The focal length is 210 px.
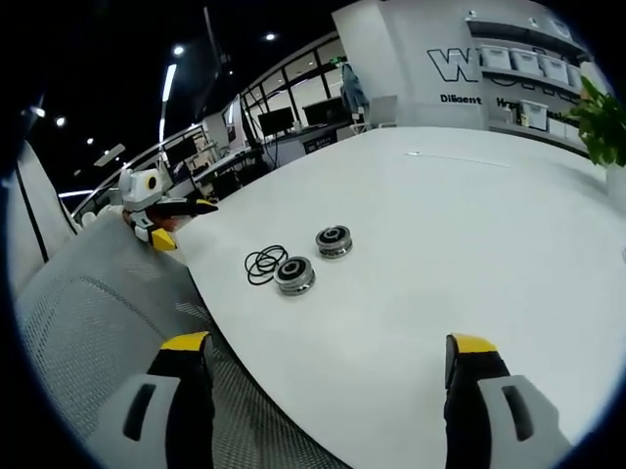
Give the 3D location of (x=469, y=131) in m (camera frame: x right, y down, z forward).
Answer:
(0.681, -0.509, 0.694)

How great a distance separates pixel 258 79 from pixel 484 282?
16.790ft

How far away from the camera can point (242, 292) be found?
0.744 feet

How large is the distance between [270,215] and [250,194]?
215 mm

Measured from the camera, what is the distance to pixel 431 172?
1.208 ft

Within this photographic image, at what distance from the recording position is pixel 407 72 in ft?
5.535

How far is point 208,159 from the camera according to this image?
3.978 m

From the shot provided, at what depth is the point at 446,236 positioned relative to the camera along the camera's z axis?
0.208 metres

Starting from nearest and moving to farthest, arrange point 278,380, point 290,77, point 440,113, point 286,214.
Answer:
point 278,380
point 286,214
point 440,113
point 290,77

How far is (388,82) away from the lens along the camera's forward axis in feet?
6.056

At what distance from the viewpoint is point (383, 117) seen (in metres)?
2.085

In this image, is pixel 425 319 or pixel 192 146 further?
pixel 192 146

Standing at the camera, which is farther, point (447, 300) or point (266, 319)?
point (266, 319)

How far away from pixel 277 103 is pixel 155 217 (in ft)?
15.509

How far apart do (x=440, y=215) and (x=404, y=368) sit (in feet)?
0.668

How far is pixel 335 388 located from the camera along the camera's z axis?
117mm

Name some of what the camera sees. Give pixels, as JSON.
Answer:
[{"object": "mesh chair", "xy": [89, 313]}]

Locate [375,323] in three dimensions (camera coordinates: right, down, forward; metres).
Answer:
(0.041, 0.067, 0.153)
